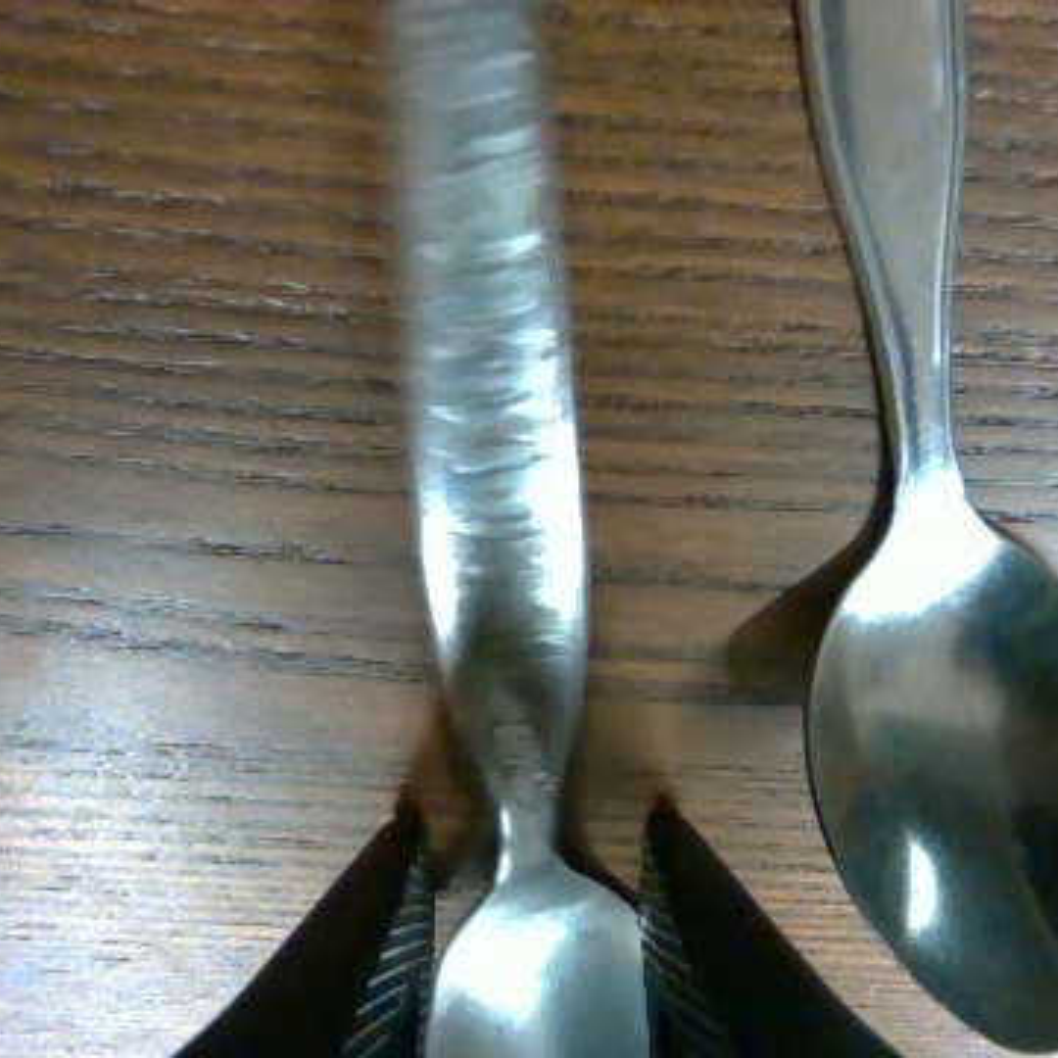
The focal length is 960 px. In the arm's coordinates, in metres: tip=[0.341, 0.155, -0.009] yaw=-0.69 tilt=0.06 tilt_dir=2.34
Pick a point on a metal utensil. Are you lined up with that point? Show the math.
Metal utensil: pixel (545, 965)
Spot straight below the gripper: (533, 868)
Error right in the picture ≈ 0.002 m
Error up in the picture ≈ -0.010 m
Picture right, in the arm's axes = (cos(yaw), sin(yaw)) = (cos(-0.69), sin(-0.69)) = (0.771, -0.637)
Picture up, in the arm's axes = (-sin(yaw), cos(yaw)) = (0.637, 0.771)
Move = error right × picture right + error up × picture up = 0.002 × (0.771, -0.637) + (-0.010) × (0.637, 0.771) = (-0.005, -0.009) m
Goal = tip + move = (0.341, 0.155) + (-0.005, -0.009) = (0.336, 0.146) m
Length of the move = √((-0.005)² + (-0.009)²) = 0.010 m
Lined up (within 0.02 m)? 0.010 < 0.02, so yes
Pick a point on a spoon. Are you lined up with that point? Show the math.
Spoon: pixel (983, 747)
Spot straight below the gripper: (533, 868)
Error right in the picture ≈ 0.038 m
Error up in the picture ≈ 0.021 m
Picture right, in the arm's axes = (cos(yaw), sin(yaw)) = (cos(-0.69), sin(-0.69)) = (0.771, -0.637)
Picture up, in the arm's axes = (-sin(yaw), cos(yaw)) = (0.637, 0.771)
Move = error right × picture right + error up × picture up = 0.038 × (0.771, -0.637) + 0.021 × (0.637, 0.771) = (0.043, -0.008) m
Goal = tip + move = (0.341, 0.155) + (0.043, -0.008) = (0.384, 0.147) m
Length of the move = √(0.043² + (-0.008)²) = 0.044 m
Lined up (within 0.02 m)? 0.044 ≥ 0.02, so no
